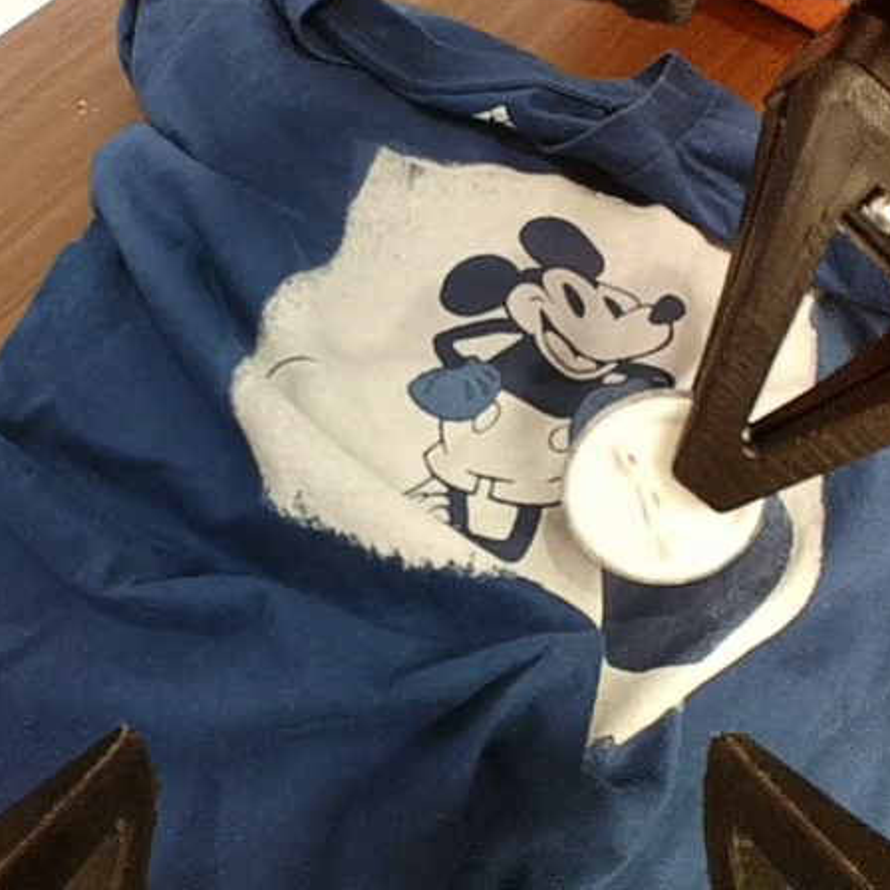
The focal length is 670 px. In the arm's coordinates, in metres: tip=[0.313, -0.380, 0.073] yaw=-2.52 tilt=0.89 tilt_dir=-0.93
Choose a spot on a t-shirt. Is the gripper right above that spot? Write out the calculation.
T-shirt: pixel (235, 513)
Where the gripper would land: (437, 767)
Offset right in the picture ≈ -0.055 m
Offset up in the picture ≈ 0.065 m
Picture right, in the arm's axes = (cos(yaw), sin(yaw)) = (cos(-2.52), sin(-2.52)) = (-0.813, -0.582)
Picture up, in the arm's axes = (-sin(yaw), cos(yaw)) = (0.582, -0.813)
Move = offset right · picture right + offset up · picture up = -0.055 · (-0.813, -0.582) + 0.065 · (0.582, -0.813) = (0.083, -0.021) m
New position = tip + move = (0.313, -0.380) + (0.083, -0.021) = (0.396, -0.401) m
Length of the move = √(0.083² + (-0.021)²) = 0.086 m
Lined up (within 0.02 m)? 0.086 ≥ 0.02, so no
